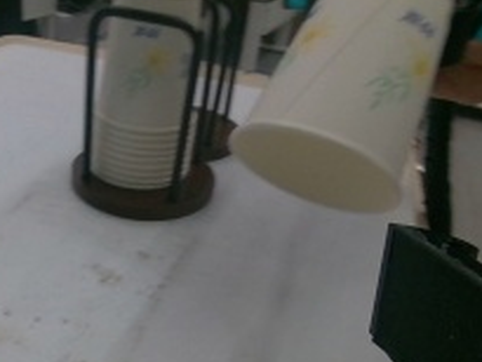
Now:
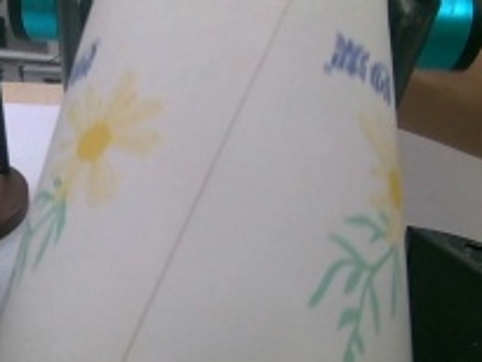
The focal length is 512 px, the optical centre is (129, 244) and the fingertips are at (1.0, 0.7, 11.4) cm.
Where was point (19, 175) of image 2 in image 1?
[232, 123]
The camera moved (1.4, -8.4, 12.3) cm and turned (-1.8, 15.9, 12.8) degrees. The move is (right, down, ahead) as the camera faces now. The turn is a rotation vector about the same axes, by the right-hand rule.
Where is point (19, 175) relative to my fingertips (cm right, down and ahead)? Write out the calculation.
Match in image 1: (232, 123)
Lens distortion: small
With the camera's turn undone = (232, 123) rotated by (1.8, -15.9, -12.8) degrees = (59, 103)
Parallax in y = 103 - 175 = -72 px
Pixels from centre = 103 - 244 = -141 px
Depth = (focal length * move down - pixels from centre * move ahead) / parallax = (512 * (-8.4) - (-141) * 12.3) / (-72) = (-4300.8 - (-1734.3)) / (-72) = -2566.5 / (-72) = 35.6 cm
Right of the camera = (x - centre x) * depth / focal length = (19 - 129) * 35.6 / 512 = -7.6 cm
Down from the camera = (y - centre y) * depth / focal length = (175 - 244) * 35.6 / 512 = -4.8 cm
Offset = (right, down, depth) - fingertips = (-7.6, -4.8, 35.6) - (1.0, 0.7, 11.4) = (-8.6, -5.5, 24.2) cm
Between the fingers? no
